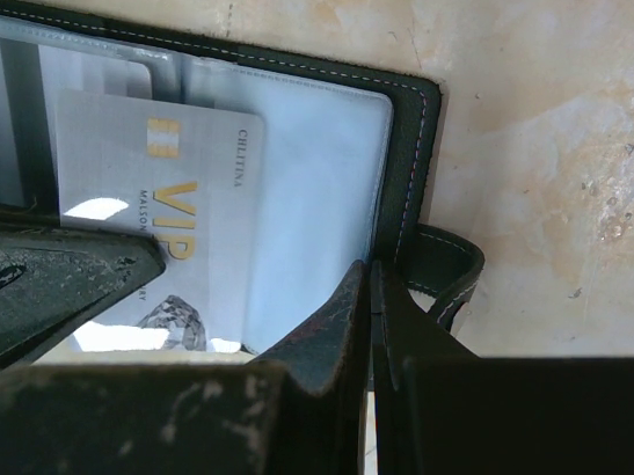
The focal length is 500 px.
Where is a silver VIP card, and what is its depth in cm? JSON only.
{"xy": [157, 159], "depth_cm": 14.9}
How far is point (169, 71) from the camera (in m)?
0.143
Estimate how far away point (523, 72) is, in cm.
12.7
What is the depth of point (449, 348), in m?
0.084
